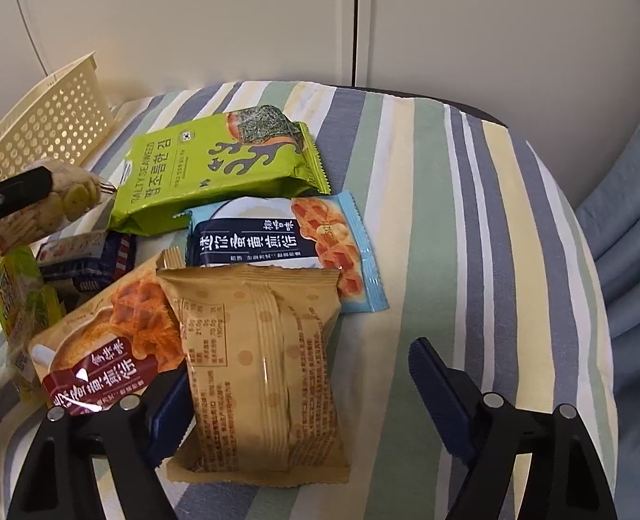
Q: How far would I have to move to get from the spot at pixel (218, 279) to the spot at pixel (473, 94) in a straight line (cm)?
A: 34 centimeters or so.
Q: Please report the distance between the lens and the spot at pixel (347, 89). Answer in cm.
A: Approximately 26 centimeters.
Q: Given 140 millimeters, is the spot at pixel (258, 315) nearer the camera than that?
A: Yes
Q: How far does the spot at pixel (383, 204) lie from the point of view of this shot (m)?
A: Looks like 0.19 meters.
